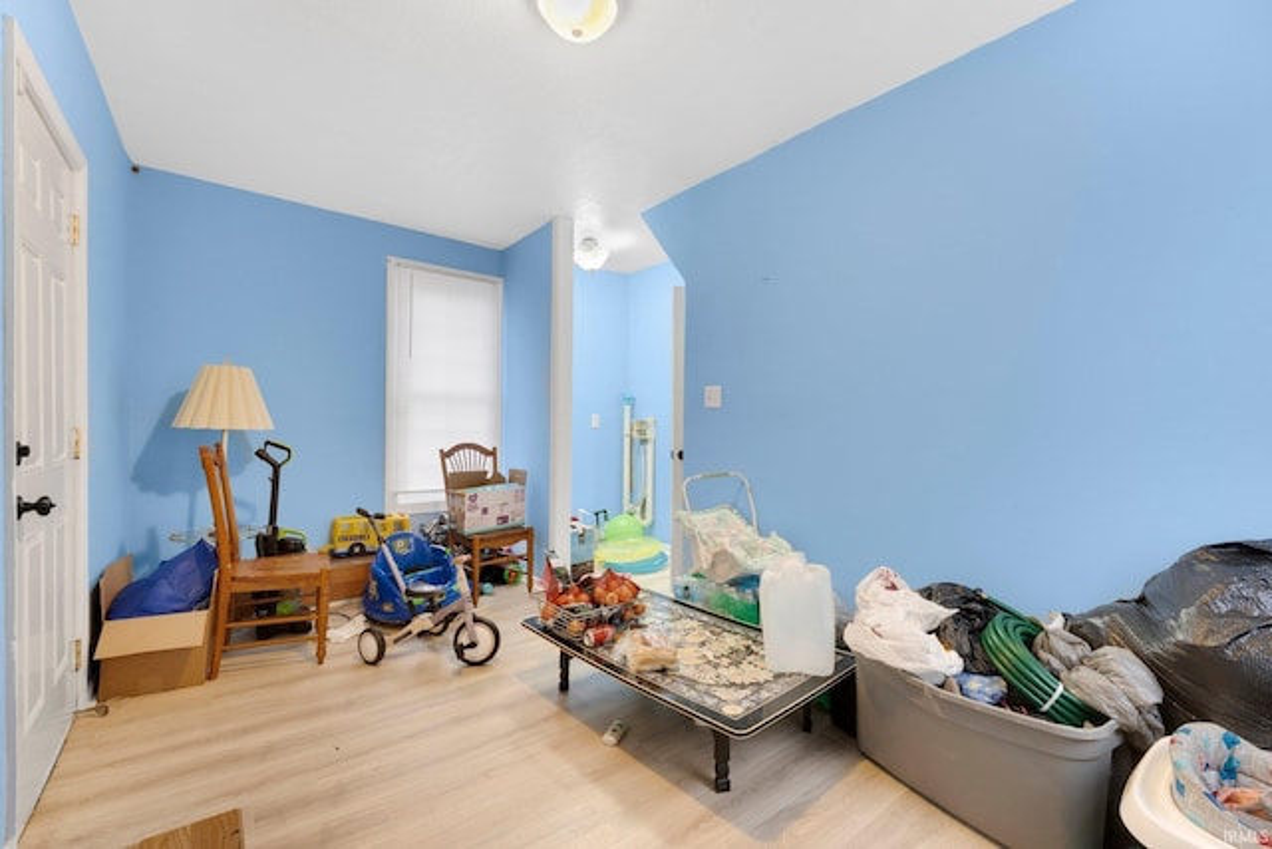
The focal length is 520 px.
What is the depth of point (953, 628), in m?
1.718
